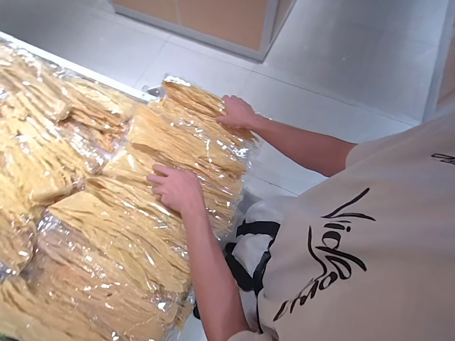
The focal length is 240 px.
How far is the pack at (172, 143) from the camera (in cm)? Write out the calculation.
Opposite edges: (131, 120), (243, 182)
Physical span ≈ 36.8 cm
Span in pixels = sqrt((243 - 131)^2 + (182 - 120)^2) = 128 px
Distance = focal length * physical span / span in pixels = 240 * 36.8 / 128 = 69.0 cm
